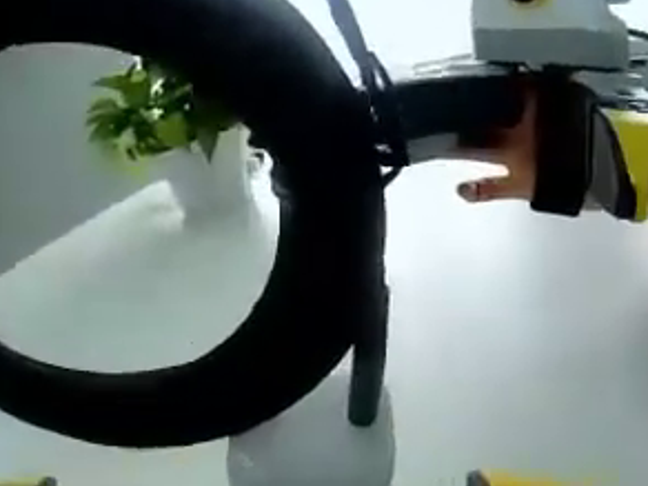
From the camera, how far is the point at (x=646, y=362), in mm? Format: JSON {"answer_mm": 174}
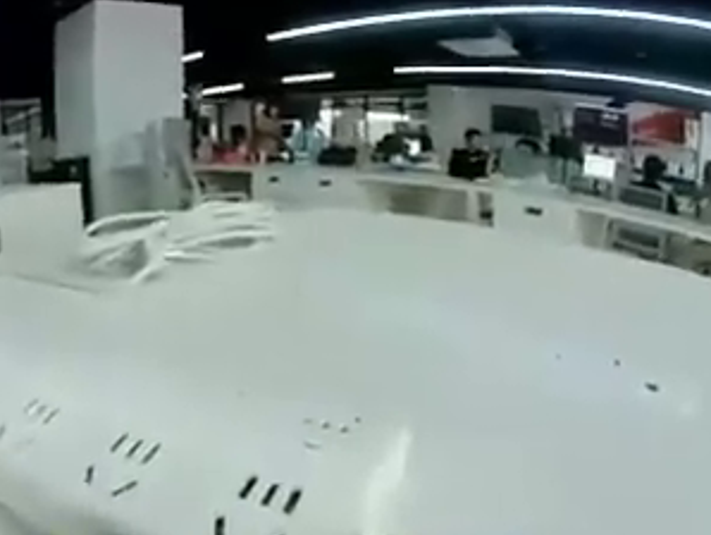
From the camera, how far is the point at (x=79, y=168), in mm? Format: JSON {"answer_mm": 4080}
